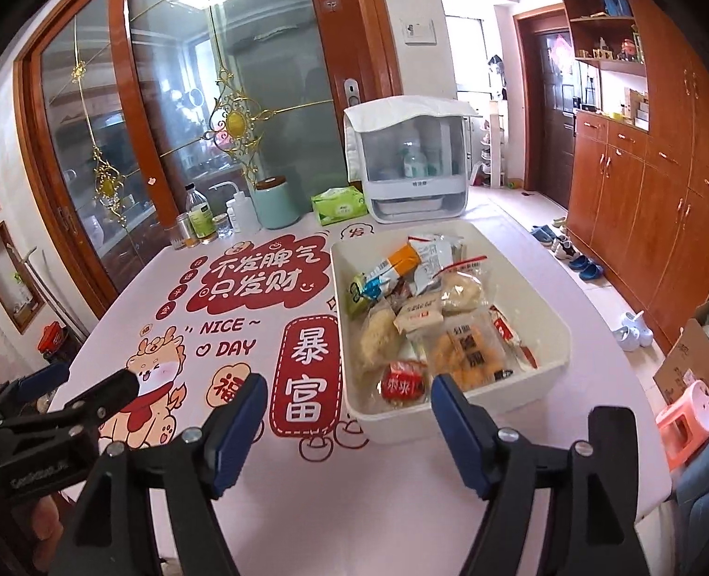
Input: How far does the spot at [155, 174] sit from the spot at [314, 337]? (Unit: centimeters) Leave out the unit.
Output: 83.9
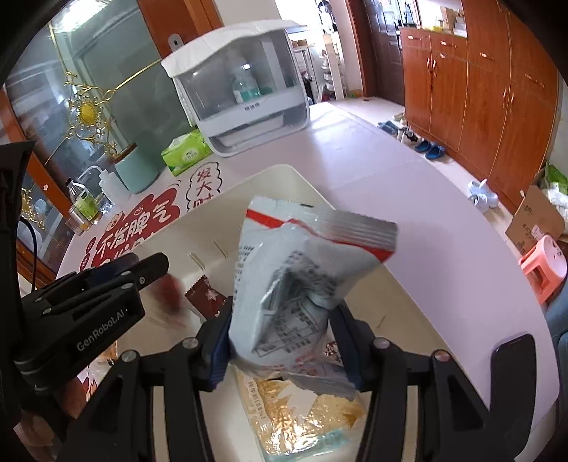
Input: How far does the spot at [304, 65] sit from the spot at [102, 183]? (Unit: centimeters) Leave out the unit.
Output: 292.8
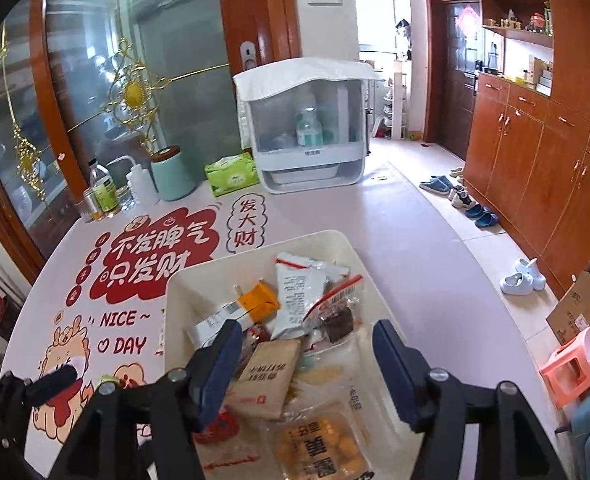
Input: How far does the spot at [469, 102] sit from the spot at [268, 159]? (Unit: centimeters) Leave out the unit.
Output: 272.6
